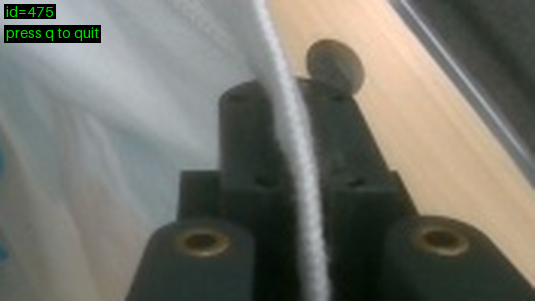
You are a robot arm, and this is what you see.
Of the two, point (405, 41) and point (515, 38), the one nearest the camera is point (405, 41).
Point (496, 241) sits 53 centimetres from the camera.
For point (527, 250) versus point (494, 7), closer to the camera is point (527, 250).
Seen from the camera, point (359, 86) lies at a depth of 53 centimetres.
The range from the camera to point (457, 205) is 53 centimetres.
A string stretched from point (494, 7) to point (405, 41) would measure 132 centimetres.
